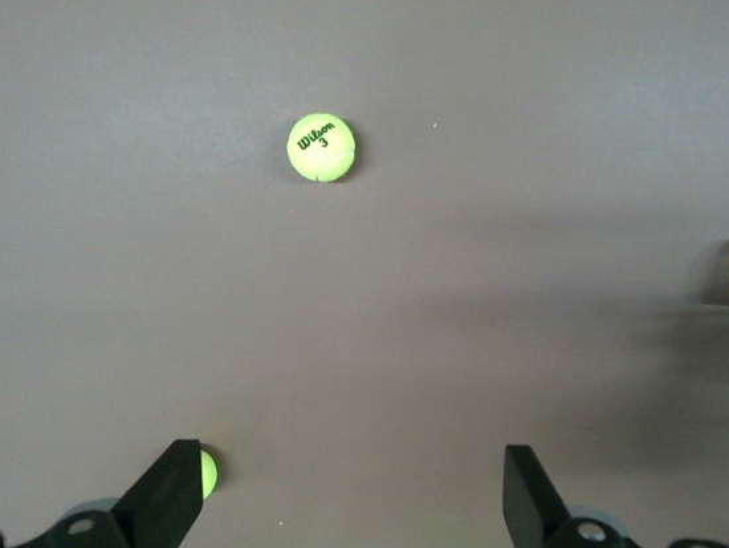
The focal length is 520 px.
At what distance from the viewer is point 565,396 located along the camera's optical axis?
2.009ft

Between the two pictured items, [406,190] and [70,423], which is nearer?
[406,190]

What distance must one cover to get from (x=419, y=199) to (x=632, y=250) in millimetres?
252

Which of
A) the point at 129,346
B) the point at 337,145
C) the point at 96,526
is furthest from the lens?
the point at 129,346

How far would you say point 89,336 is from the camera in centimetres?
62.2

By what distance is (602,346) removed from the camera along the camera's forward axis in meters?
0.60

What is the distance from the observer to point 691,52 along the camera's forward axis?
1.730 feet

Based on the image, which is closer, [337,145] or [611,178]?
[337,145]

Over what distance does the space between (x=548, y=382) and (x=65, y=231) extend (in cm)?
59.0

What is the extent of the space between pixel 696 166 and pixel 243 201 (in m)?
0.51

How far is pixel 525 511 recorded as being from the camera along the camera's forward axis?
4.94 inches

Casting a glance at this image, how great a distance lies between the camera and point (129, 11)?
545mm

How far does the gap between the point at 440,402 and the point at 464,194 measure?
251mm

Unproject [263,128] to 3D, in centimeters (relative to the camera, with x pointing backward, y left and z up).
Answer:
(-56.3, 11.0, 15.8)

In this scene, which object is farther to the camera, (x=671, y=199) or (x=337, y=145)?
(x=671, y=199)

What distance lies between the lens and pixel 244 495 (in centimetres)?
65.8

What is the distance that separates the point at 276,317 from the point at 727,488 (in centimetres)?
60.9

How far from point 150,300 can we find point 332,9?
38.1 centimetres

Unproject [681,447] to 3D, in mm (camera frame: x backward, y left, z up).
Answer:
(-620, -398, -218)

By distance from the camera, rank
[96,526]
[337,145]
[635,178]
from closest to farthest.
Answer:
[96,526] → [337,145] → [635,178]

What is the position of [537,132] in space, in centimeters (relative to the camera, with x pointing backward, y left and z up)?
(-55.1, -18.8, 15.4)

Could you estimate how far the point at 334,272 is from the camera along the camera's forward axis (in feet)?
1.94

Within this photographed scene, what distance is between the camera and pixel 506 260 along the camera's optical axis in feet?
1.91
